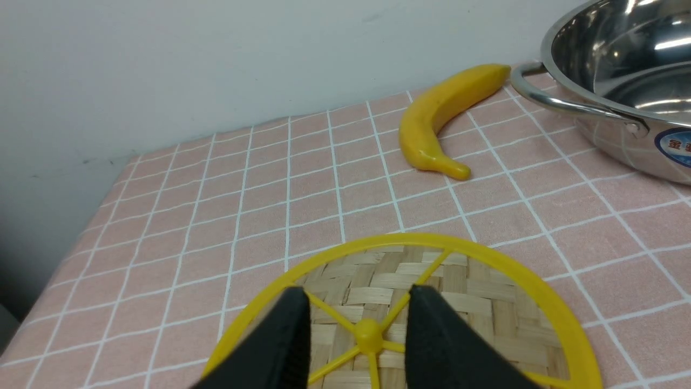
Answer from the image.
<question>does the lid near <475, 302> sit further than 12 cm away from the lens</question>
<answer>yep</answer>
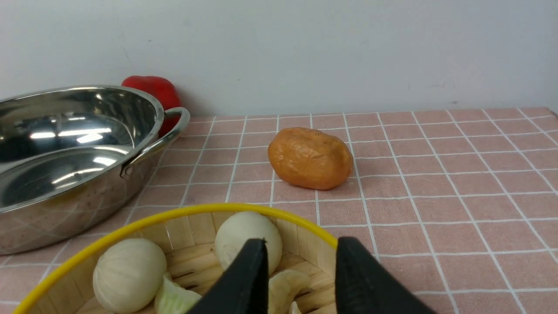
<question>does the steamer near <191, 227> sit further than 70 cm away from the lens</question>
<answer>nope</answer>
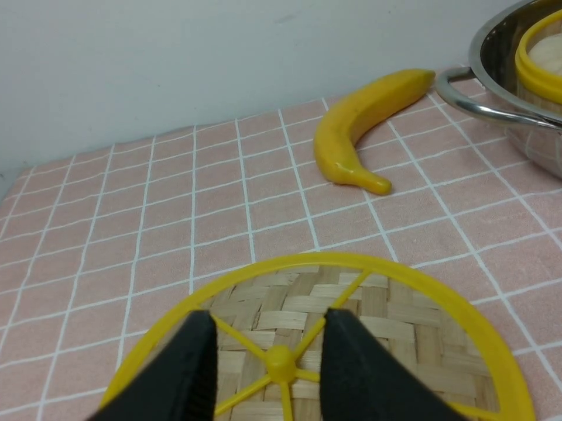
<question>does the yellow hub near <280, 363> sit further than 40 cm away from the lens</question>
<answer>nope</answer>
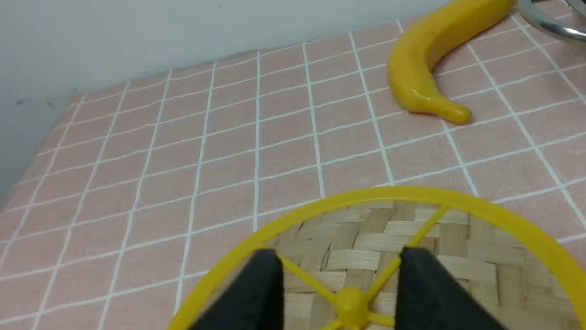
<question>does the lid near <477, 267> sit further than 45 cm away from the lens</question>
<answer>nope</answer>
